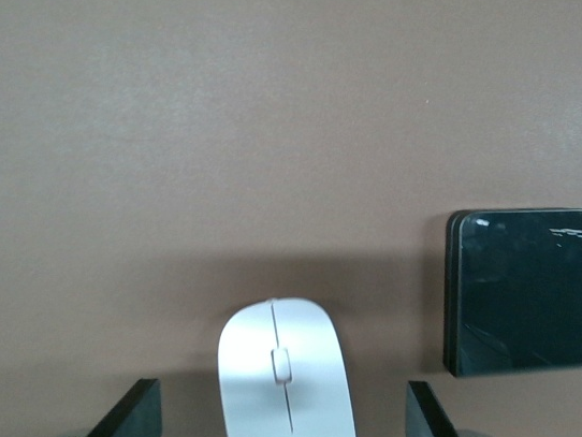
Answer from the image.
the white mouse near (287, 395) depth estimate = 18.5 cm
estimated depth of the spot at pixel (413, 239) = 20.3 cm
the spot at pixel (184, 426) distance from viewpoint = 20.1 cm
distance the white mouse near (287, 395) to the spot at pixel (184, 426) = 5.7 cm
the spot at pixel (508, 19) depth from viewpoint = 19.8 cm
camera depth of the spot at pixel (376, 248) = 20.2 cm
depth of the spot at pixel (44, 347) = 19.3 cm
camera depth of the spot at pixel (463, 271) = 19.0 cm
